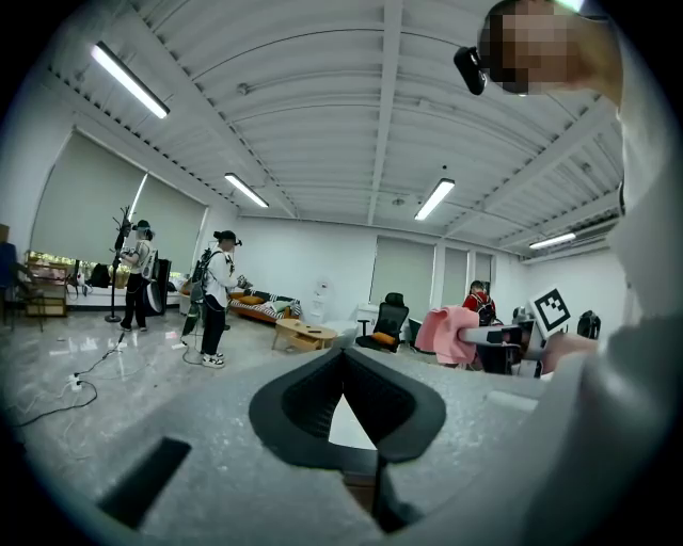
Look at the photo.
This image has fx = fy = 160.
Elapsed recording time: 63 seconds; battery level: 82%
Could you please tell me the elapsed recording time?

It is 63 seconds.

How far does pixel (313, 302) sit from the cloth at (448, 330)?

About 3.38 meters.

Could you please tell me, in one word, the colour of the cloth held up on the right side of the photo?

Pink

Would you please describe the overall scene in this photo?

This is a wide, fisheye view of a bright room with white walls, a shiny floor and long ceiling lights. Several people are standing around, some wearing headgear and backpacks, with a sofa, a low wooden table and an office chair in the background. Dark gripper jaws are visible in the foreground.

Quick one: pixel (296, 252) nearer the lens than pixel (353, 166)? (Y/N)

N.

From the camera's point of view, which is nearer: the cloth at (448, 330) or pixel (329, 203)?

The cloth at (448, 330).

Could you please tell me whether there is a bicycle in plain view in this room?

No, there is no bicycle in plain view.

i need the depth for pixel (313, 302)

About 3.44 meters.

